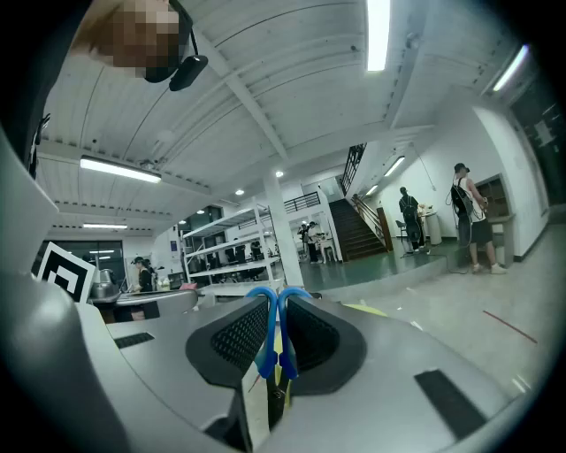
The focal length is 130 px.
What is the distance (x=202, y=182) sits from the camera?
2457mm

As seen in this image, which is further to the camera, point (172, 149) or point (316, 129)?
point (316, 129)

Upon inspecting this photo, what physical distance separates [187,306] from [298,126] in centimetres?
228.9

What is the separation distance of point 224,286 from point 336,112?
11.944 ft

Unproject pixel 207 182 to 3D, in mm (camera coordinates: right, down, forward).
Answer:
(-1549, -973, 2520)

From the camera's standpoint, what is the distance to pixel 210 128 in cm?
136.5

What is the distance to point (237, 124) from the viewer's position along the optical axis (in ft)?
4.706

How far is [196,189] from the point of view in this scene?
2.374 metres

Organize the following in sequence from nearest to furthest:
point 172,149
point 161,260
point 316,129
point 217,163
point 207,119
1. point 207,119
2. point 172,149
3. point 316,129
4. point 217,163
5. point 161,260

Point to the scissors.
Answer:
[271, 328]

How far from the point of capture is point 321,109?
141.8 centimetres

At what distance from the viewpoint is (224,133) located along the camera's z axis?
151.1 cm

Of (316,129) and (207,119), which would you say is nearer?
(207,119)

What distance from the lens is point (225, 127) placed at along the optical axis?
1.429 metres

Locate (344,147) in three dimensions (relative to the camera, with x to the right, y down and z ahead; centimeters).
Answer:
(108.7, -139.9, 195.0)

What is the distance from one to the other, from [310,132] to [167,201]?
340.6cm

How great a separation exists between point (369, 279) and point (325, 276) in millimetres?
983

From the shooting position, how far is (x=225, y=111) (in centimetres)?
119.8
